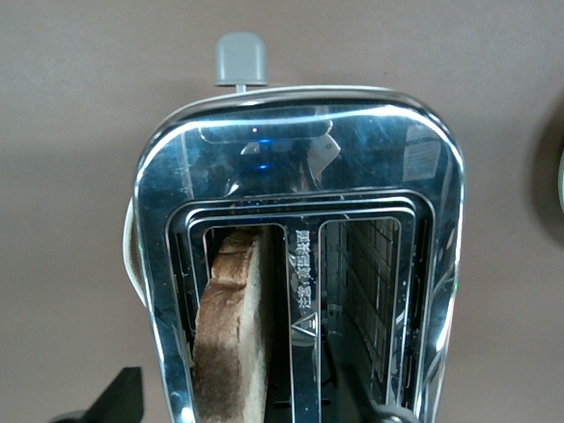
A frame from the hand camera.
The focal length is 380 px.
The toaster located at 301,145 — left of the gripper or not?
=> no
camera view, up or down, to get the fingers pointed at the toaster located at 301,145
=> up
